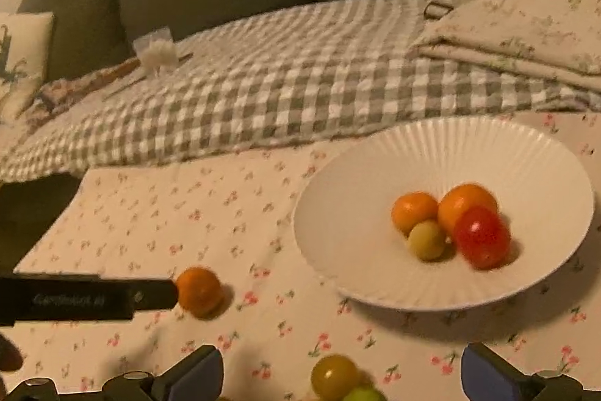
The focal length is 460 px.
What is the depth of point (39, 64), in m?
1.105
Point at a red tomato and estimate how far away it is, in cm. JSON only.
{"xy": [482, 237], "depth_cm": 26.5}
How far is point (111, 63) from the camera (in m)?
1.137
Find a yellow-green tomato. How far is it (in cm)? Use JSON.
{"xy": [428, 242], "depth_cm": 30.1}
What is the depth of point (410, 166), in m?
0.380
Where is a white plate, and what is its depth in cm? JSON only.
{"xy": [347, 237], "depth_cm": 33.6}
